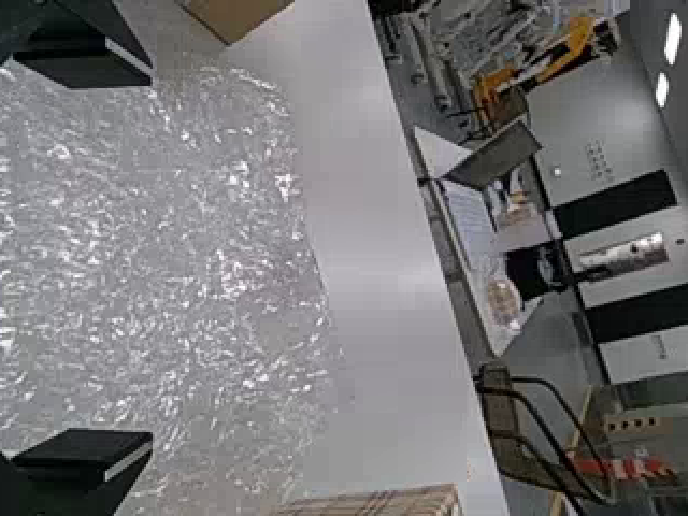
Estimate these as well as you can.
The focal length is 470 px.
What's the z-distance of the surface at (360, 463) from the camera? 34.9 centimetres
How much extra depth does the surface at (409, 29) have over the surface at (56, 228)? 378.2 centimetres
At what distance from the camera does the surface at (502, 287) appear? 119.2 centimetres
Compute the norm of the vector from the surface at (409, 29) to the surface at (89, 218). 430.9 centimetres
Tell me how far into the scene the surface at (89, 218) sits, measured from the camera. 22.9 centimetres
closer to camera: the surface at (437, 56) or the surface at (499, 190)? the surface at (499, 190)
